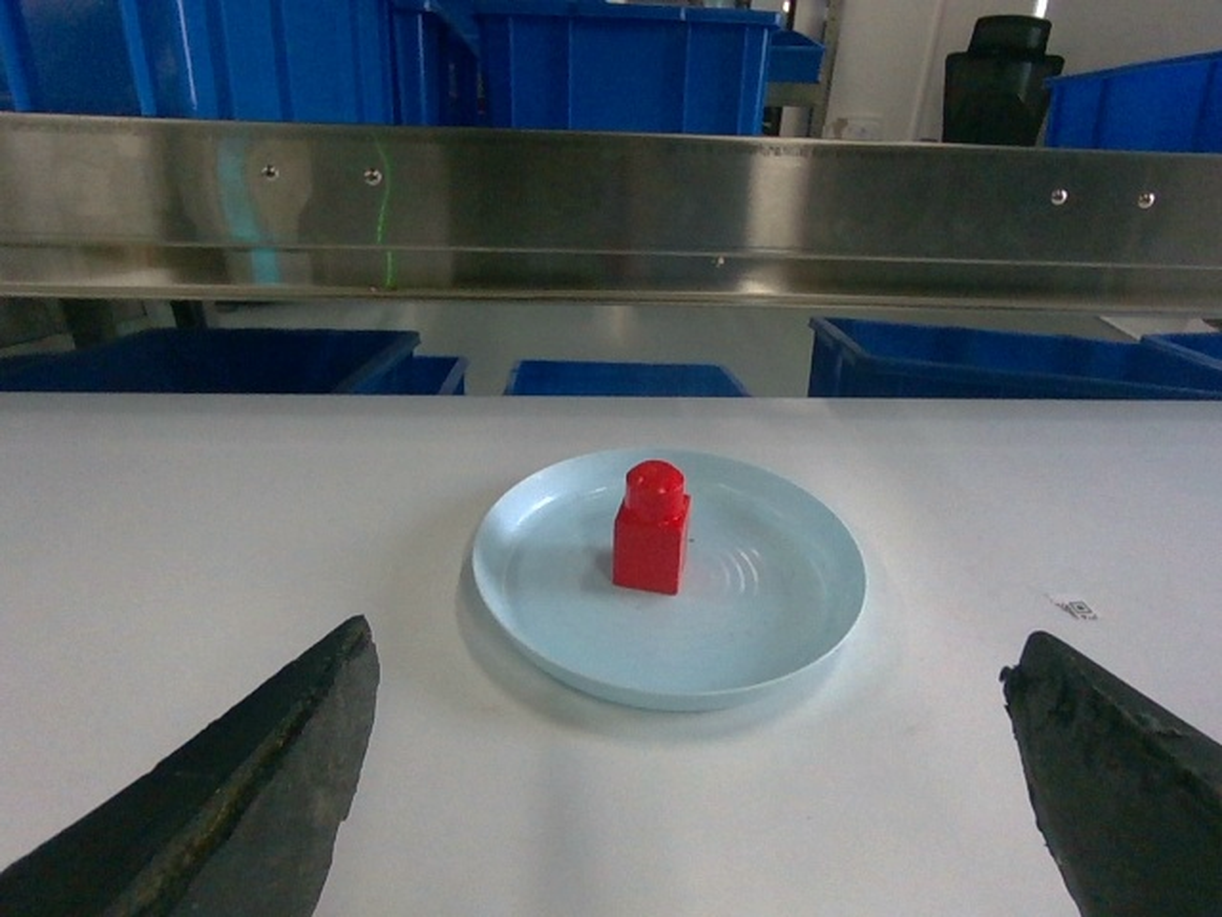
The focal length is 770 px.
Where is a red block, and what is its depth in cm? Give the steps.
Location: (652, 520)
Edges: (645, 589), (657, 462)
Size in the image = sqrt((657 - 645)^2 + (589 - 462)^2) = 128 px
True size ≈ 6.0 cm
Depth = focal length * true size / size in the image = 770 * 6.0 / 128 = 36.1 cm
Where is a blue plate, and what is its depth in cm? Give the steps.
Location: (770, 597)
Edges: (476, 579), (863, 579)
Size in the image = 863 - 476 = 387 px
True size ≈ 17.8 cm
Depth = focal length * true size / size in the image = 770 * 17.8 / 387 = 35.4 cm
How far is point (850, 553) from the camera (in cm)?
37.0
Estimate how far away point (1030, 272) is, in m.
0.491
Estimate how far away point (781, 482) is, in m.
0.415
